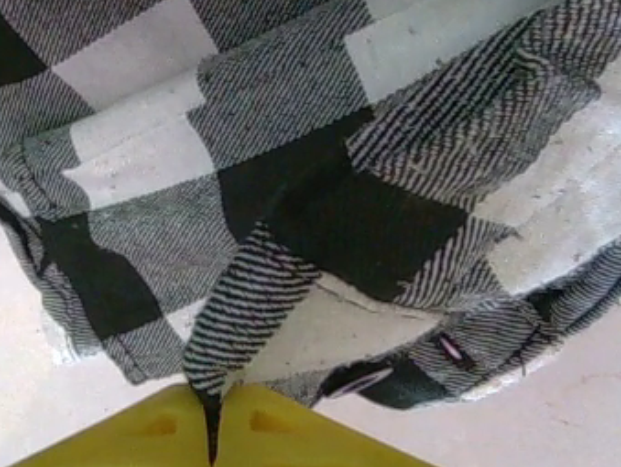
Find the distance between the surface at (299, 233) and the camera. (in centimetres)
approximately 9.4 cm
Checking: how far is the surface at (286, 321) from my camera right now, in centimetres?
approximately 9.8 cm
For this image, determine the depth of the surface at (517, 43). (in centimetres)
approximately 9.0 cm
What's the z-distance of the surface at (440, 251) from the camera, in centimetres?
approximately 9.9 cm
Which one is farther, camera-wise: the surface at (605, 202) or the surface at (195, 209)?
the surface at (195, 209)
need distance the surface at (286, 321) to the surface at (299, 233)
(in centimetres)
approximately 1.2 cm
how about the surface at (495, 96), is it farther than 5.3 cm from the camera
True or false?
true
What's the distance between the surface at (195, 209) and the surface at (605, 202), in centimetres?
approximately 9.3 cm
